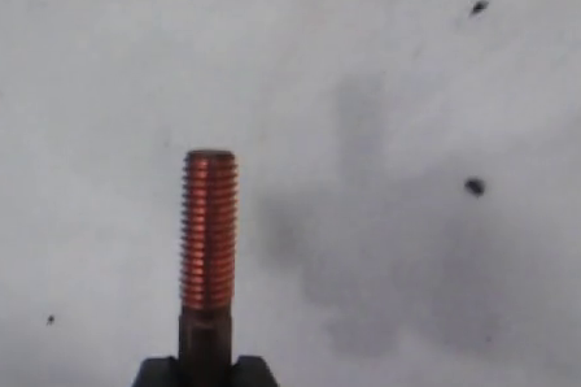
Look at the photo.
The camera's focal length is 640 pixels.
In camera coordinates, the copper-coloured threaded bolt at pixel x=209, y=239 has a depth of 10cm.
